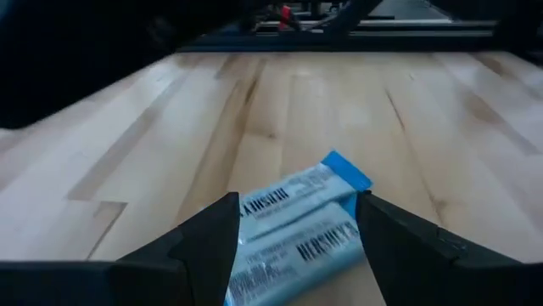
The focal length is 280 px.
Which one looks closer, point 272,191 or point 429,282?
point 429,282

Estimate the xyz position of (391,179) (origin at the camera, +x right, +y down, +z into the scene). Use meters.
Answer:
(0.077, 0.015, 0.179)

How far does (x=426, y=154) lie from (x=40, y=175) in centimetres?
27.9

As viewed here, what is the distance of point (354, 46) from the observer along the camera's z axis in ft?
1.249

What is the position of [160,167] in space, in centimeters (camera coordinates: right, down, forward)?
(-8.1, 0.9, 19.7)

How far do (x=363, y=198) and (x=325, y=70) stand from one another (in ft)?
0.870

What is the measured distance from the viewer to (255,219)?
0.146 meters

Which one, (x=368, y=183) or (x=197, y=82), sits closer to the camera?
(x=368, y=183)

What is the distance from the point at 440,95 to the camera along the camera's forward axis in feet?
0.898

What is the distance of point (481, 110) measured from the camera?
0.812 ft

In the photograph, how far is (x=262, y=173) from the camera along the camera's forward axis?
0.189 m

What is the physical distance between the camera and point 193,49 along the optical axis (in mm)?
407

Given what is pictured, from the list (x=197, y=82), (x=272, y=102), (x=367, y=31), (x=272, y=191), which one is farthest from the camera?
(x=367, y=31)

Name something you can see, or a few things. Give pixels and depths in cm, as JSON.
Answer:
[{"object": "light blue candy", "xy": [296, 225], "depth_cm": 14.2}]

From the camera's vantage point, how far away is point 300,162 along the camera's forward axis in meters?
0.197

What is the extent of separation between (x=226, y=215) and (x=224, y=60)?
328mm

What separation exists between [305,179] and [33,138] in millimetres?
242

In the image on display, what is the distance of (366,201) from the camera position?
0.097 meters
